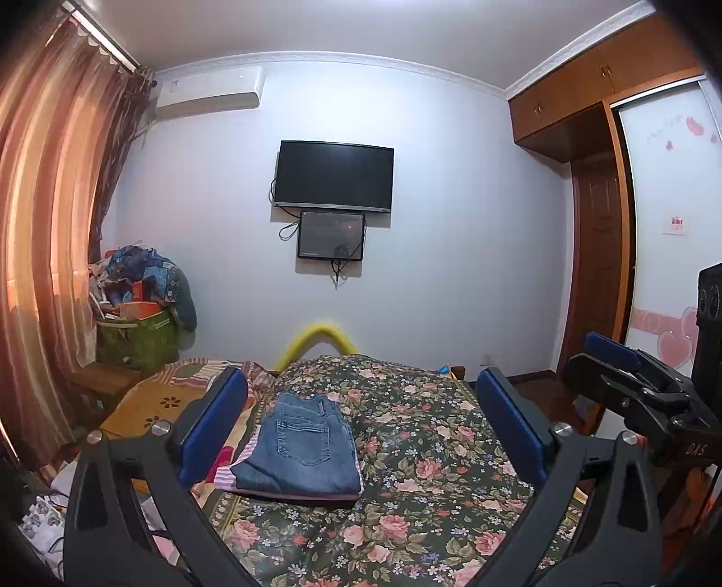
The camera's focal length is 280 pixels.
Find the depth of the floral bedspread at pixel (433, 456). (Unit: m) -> 0.544 meters
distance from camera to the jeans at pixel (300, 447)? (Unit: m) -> 0.478 meters
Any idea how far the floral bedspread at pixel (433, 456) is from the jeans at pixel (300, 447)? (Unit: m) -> 0.304 meters
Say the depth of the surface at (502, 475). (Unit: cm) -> 47.3 centimeters
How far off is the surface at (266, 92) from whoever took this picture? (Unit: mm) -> 1507 millimeters
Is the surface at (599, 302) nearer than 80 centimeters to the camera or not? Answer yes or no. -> no
